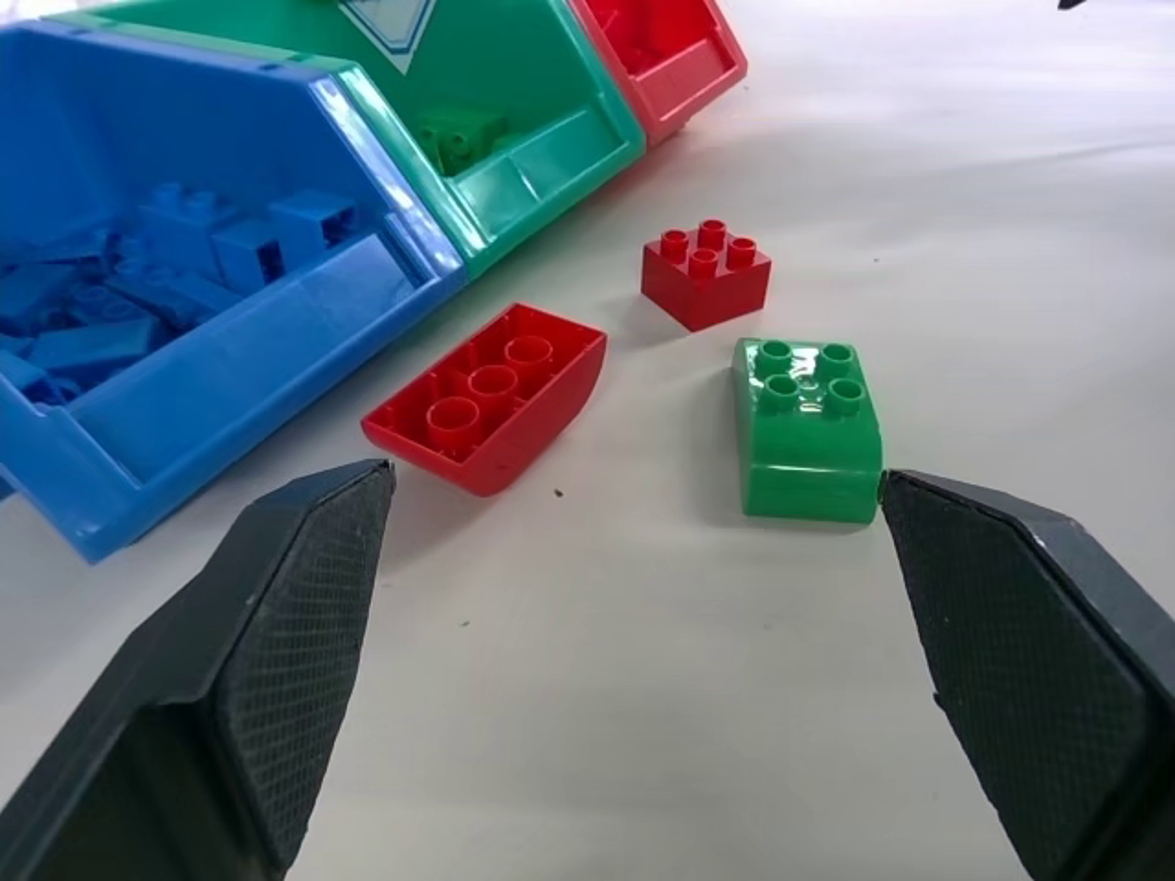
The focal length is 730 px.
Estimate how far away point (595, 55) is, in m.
0.276
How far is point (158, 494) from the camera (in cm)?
14.3
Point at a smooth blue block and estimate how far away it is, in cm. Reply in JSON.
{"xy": [316, 221], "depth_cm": 19.2}
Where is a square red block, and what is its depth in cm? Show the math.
Pixel: (707, 276)
Opposite edges: (645, 294), (763, 253)
Span in the image = √((763 - 645)² + (294 - 253)²) = 125 px
True span ≈ 4.1 cm
Depth = focal length × true span / span in the image = 730 × 4.1 / 125 = 23.9 cm
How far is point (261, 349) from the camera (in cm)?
16.6
